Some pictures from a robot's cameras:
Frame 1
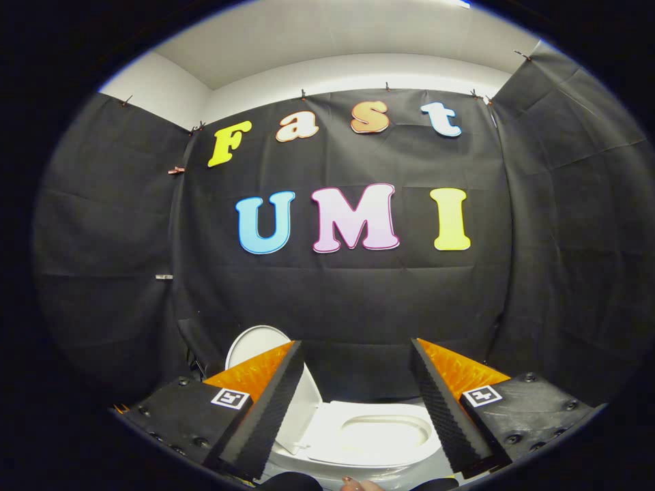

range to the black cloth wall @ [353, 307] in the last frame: 0.917 metres
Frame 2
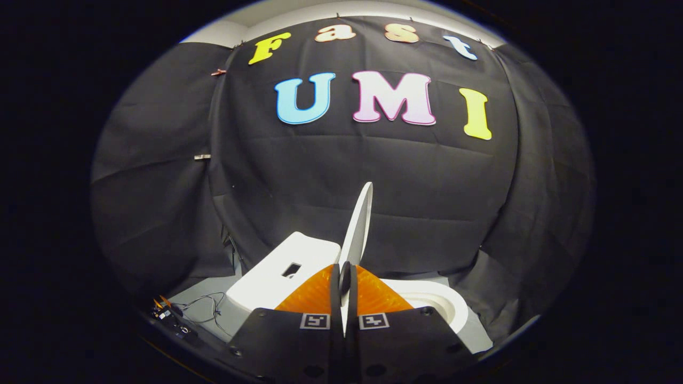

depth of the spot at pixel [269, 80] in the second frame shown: 0.709 metres
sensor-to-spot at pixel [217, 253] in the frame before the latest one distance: 1.122 metres
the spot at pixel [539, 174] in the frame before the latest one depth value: 0.598 metres
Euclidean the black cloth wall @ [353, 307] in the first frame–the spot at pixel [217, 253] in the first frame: 0.785 metres
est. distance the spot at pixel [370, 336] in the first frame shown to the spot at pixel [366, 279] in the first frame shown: 0.293 metres
